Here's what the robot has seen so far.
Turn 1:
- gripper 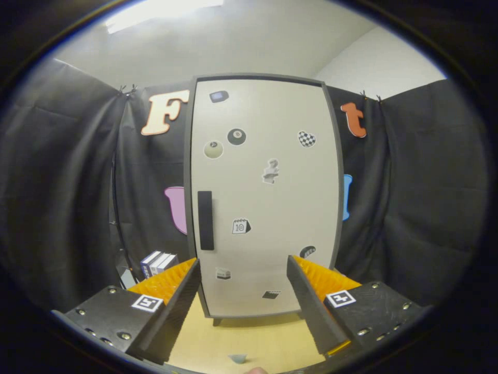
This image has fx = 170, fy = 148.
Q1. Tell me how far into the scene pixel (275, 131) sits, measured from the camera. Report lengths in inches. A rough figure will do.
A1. approx. 15 inches

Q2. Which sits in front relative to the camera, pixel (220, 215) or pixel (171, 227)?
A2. pixel (220, 215)

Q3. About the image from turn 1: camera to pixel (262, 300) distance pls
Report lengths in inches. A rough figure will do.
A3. approx. 15 inches

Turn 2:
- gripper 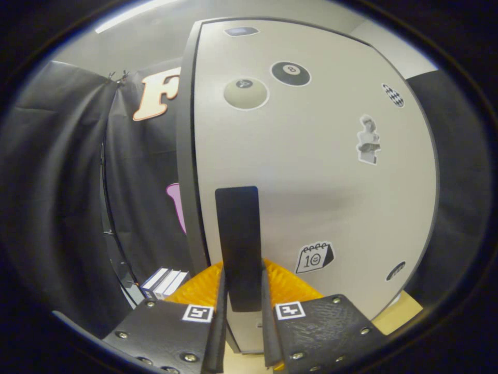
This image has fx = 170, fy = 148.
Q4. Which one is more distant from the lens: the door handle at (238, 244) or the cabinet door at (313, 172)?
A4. the cabinet door

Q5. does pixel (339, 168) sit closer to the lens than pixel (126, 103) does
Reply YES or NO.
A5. YES

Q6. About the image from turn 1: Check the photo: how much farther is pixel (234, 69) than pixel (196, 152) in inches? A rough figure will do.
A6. approx. 44 inches

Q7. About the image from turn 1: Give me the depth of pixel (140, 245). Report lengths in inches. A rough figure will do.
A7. approx. 31 inches

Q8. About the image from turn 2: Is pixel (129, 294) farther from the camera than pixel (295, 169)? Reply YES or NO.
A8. YES

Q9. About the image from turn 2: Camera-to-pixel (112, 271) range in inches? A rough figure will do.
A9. approx. 21 inches

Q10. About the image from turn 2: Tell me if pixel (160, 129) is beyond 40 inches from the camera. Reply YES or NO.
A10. NO

